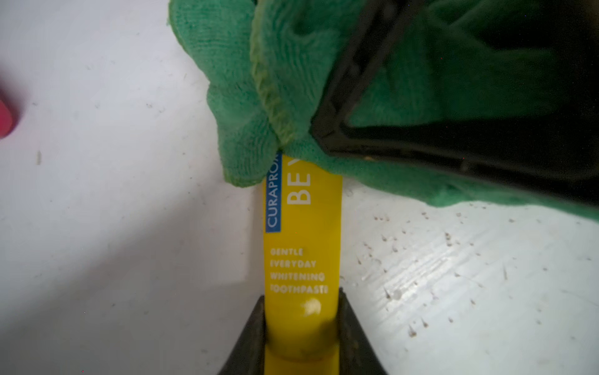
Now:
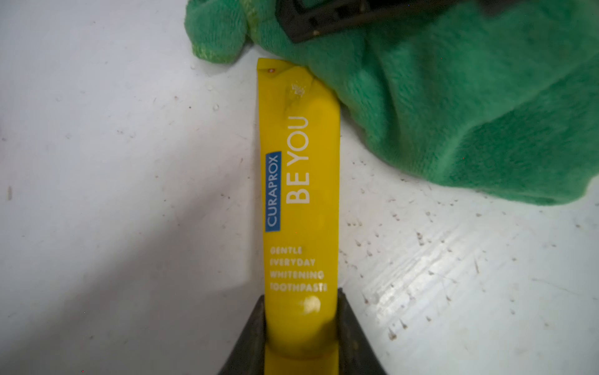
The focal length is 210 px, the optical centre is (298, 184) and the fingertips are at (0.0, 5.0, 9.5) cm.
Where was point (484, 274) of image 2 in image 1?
[513, 281]
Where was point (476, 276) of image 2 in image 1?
[503, 282]
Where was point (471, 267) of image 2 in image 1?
[499, 273]
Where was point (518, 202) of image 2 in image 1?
[554, 211]
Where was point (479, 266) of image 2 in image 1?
[507, 273]
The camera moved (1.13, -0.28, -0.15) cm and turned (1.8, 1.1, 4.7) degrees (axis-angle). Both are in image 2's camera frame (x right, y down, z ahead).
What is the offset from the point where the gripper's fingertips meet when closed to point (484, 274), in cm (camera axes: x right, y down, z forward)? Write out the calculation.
Match in image 1: (513, 281)
Lens distortion: small
Without the rotation = (513, 281) rotated by (-1.8, -1.1, -4.7) degrees = (515, 269)
Disparity in x = 515 - 484 = 31 px
Pixels from centre = 515 - 298 = 217 px
Depth = (focal length · move right - pixels from centre · move ahead) / disparity = (210 · 1.13 - 217 · (-0.15)) / 31 = (237.3 - (-32.55)) / 31 = 269.85 / 31 = 8.7 cm
Right of the camera ≈ 7.8 cm
Down from the camera ≈ 3.5 cm
From the fingertips = (right, down, depth) - fingertips = (7.8, 3.5, 8.7) - (0.0, 5.0, 9.5) = (7.8, -1.5, -0.8) cm
If I closed now, would that point be between the fingertips? no
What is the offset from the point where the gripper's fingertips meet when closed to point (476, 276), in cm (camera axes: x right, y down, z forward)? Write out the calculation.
Match in image 1: (503, 282)
Lens distortion: small
Without the rotation = (503, 282) rotated by (-1.8, -1.1, -4.7) degrees = (506, 271)
Disparity in x = 506 - 476 = 30 px
Pixels from centre = 506 - 298 = 208 px
Depth = (focal length · move right - pixels from centre · move ahead) / disparity = (210 · 1.13 - 208 · (-0.15)) / 30 = (237.3 - (-31.2)) / 30 = 268.5 / 30 = 8.9 cm
Right of the camera ≈ 7.6 cm
Down from the camera ≈ 3.7 cm
From the fingertips = (right, down, depth) - fingertips = (7.6, 3.7, 8.9) - (0.0, 5.0, 9.5) = (7.6, -1.3, -0.6) cm
If I closed now, would that point be between the fingertips? no
